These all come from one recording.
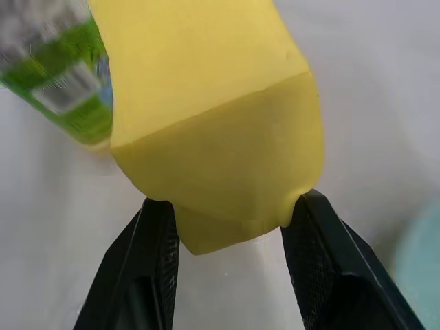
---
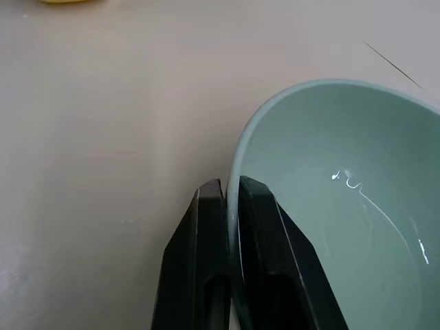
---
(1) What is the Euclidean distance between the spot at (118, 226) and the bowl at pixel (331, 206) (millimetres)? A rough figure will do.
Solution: 103
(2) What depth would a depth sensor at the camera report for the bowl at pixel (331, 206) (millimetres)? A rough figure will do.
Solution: 135
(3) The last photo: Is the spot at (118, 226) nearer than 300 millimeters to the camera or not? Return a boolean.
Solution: true
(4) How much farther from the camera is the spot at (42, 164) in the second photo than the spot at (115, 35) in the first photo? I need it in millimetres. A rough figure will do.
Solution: 62
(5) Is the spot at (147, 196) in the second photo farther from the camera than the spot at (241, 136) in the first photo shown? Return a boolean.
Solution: true
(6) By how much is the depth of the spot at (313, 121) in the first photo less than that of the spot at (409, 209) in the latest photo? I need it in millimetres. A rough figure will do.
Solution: 74
